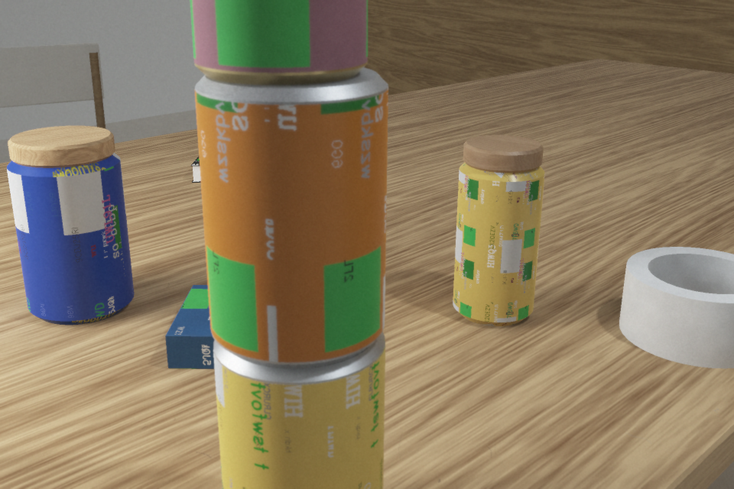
(1) Estimate the distance from the camera to the jar at (498, 228). Measure in centimetres. Round it. Answer in JSON.
Solution: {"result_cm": 58}
(2) From the camera, how far is the surface at (306, 392) in centimetres? Round it. Answer in JSON.
Solution: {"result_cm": 32}
(3) The surface at (196, 307) and the surface at (256, 121): which of them is farther from the lens? Answer in JSON.
Solution: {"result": "surface at (196, 307)"}
(4) Depth reading at the can at (294, 217) in centimetres? Round it. Answer in JSON.
Solution: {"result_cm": 30}
